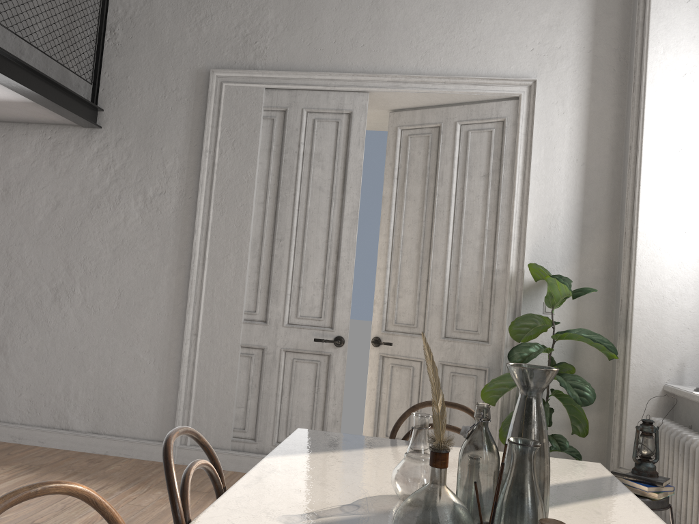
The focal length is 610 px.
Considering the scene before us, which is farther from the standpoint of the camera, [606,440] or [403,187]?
[403,187]

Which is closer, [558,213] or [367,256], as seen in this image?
[558,213]

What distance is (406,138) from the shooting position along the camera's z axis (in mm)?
4728

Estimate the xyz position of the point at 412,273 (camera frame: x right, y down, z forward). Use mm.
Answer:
(479, 46, 4596)

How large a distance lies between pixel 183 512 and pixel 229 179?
3.41 metres

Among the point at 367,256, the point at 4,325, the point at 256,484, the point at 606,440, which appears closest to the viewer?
the point at 256,484

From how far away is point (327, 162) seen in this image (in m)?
4.46

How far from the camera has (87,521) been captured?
10.5 feet

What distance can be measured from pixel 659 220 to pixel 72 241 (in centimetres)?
414

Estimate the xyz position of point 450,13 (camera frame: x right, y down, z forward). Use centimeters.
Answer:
(73, -183, 437)

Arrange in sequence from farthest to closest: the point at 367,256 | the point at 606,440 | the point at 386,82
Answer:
the point at 367,256, the point at 386,82, the point at 606,440

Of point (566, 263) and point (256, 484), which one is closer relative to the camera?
point (256, 484)

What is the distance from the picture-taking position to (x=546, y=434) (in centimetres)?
134

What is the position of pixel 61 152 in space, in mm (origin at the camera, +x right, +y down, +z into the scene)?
(-2247, -894, 4717)

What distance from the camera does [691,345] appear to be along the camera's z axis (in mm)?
3653

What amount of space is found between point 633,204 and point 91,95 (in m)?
4.02

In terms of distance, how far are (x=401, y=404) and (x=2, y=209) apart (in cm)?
345

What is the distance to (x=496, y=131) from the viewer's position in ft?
14.3

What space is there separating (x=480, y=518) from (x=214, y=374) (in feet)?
12.1

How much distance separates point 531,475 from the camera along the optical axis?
114 centimetres

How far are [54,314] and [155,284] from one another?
842 millimetres

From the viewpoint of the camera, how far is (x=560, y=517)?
152 cm

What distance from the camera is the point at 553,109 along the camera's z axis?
4.22 meters
